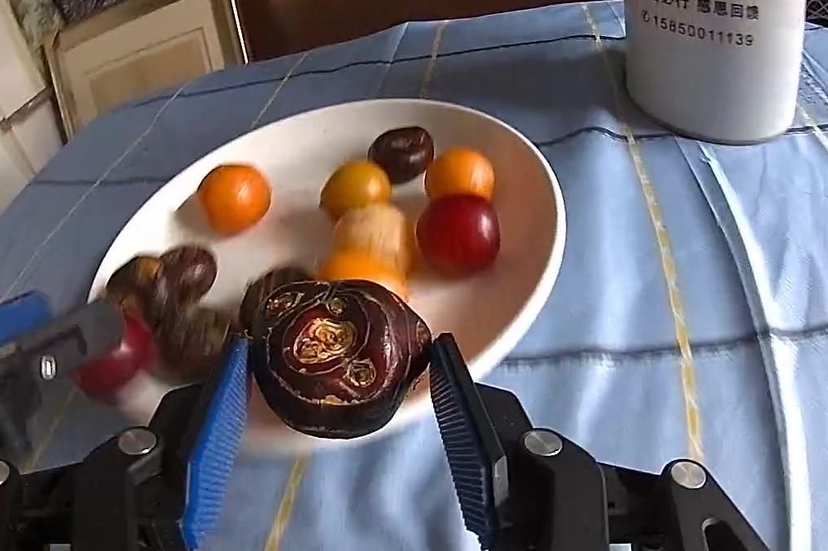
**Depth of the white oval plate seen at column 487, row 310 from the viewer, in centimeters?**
20.8 centimeters

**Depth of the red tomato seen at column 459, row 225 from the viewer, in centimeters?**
21.8 centimeters

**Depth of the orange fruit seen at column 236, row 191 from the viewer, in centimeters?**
29.5 centimeters

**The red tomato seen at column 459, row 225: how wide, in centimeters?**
3.8 centimeters

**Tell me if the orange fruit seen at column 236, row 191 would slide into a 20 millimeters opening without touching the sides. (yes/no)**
no

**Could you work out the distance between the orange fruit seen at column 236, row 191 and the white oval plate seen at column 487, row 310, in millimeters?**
161 millimeters

